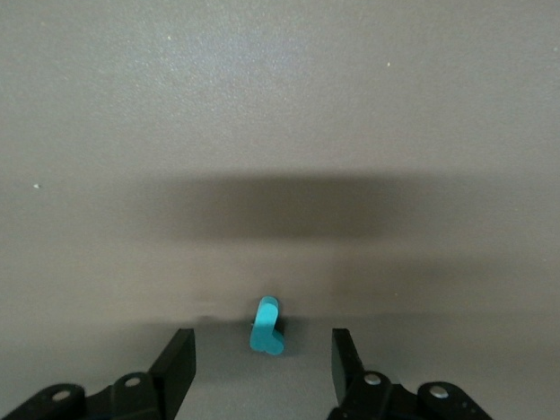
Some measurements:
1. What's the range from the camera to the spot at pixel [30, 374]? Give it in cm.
17.3 cm
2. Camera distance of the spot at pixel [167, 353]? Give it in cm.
13.3 cm
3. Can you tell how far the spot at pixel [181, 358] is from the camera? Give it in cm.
13.8 cm
